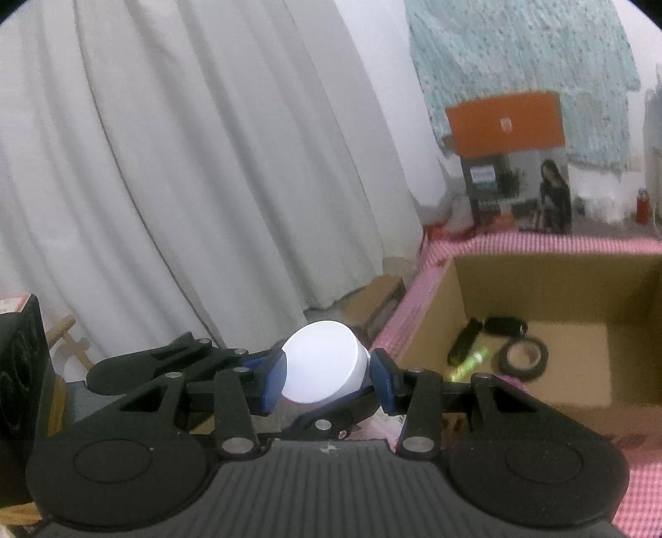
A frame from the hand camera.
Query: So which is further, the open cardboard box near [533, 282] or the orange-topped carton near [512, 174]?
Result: orange-topped carton
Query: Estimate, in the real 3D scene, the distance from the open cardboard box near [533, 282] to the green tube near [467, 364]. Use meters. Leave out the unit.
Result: 0.136
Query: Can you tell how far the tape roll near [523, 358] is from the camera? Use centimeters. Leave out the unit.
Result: 31.0
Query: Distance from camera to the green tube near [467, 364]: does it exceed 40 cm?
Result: No.
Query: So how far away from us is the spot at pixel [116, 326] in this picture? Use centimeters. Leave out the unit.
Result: 82.1
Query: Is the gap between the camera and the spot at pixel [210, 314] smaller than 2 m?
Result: Yes.
